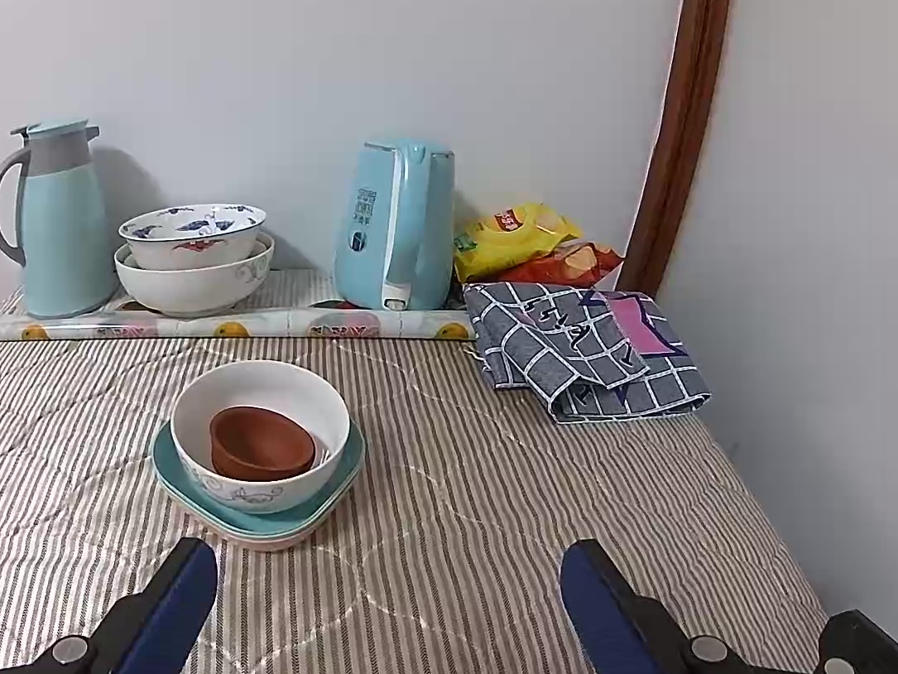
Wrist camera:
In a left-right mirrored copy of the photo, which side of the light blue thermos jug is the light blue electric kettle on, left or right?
left

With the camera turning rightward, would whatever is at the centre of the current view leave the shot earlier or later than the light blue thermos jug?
later

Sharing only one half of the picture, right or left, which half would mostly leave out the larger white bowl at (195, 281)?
right

